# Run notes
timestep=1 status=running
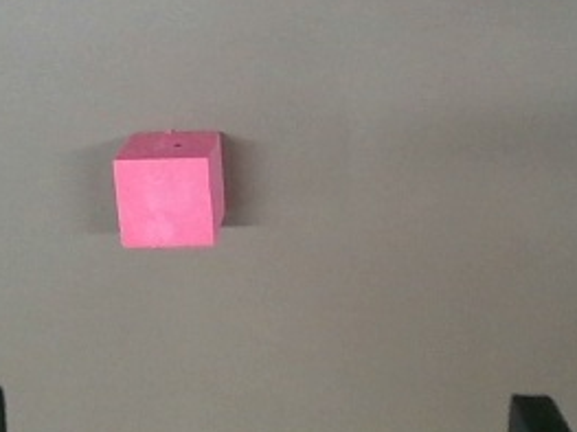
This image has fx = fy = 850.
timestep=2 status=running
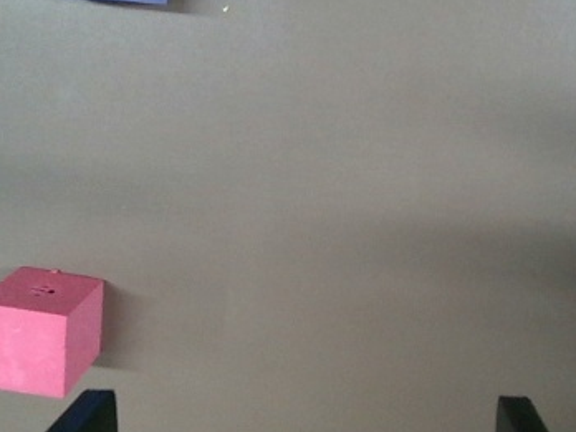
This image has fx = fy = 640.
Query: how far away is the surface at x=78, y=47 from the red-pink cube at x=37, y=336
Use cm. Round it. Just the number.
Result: 19
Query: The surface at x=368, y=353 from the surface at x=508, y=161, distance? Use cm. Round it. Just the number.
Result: 17
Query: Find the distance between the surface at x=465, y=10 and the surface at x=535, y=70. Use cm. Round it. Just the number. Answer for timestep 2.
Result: 6
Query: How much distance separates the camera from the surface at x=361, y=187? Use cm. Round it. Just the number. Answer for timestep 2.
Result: 43
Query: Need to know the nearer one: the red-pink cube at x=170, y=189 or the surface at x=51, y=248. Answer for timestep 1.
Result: red-pink cube at x=170, y=189
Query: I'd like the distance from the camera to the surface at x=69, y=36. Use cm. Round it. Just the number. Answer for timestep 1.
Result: 56
